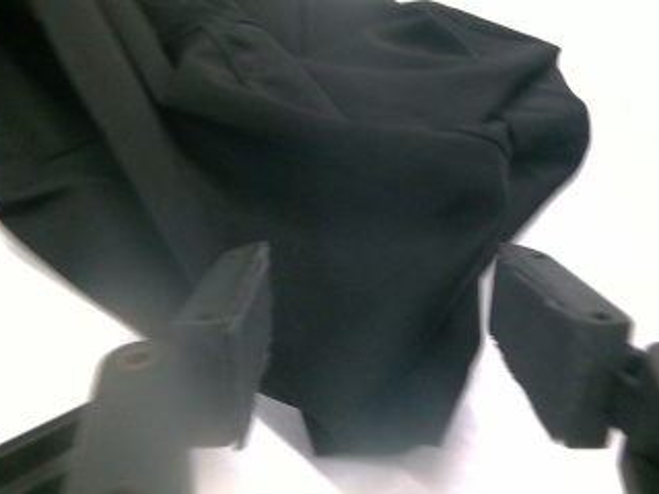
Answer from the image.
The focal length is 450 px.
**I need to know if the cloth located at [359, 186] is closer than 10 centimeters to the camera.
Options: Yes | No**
No

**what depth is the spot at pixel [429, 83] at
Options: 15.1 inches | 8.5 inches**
8.5 inches

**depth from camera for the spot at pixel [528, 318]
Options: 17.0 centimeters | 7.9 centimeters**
7.9 centimeters

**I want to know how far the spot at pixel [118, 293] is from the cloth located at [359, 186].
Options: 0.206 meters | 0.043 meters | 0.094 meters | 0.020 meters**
0.094 meters

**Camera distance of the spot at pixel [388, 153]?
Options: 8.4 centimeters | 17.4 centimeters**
17.4 centimeters

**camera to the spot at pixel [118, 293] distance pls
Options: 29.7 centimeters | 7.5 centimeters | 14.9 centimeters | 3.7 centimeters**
14.9 centimeters

